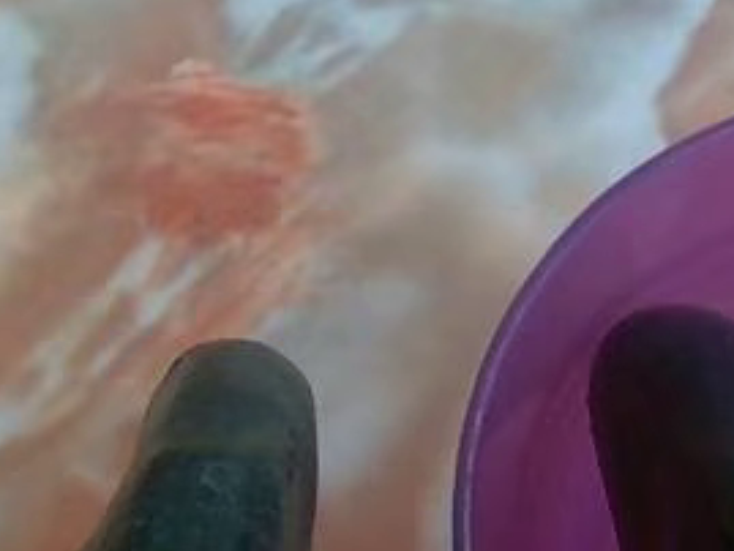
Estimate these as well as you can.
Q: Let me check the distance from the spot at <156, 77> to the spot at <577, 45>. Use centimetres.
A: I get 8.4 centimetres.
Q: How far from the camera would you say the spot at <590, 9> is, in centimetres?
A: It's roughly 22.7 centimetres from the lens.
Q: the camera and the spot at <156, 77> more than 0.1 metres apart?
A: Yes
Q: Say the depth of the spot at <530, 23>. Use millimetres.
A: The camera is 226 millimetres from the spot at <530, 23>.
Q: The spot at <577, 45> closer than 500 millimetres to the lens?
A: Yes
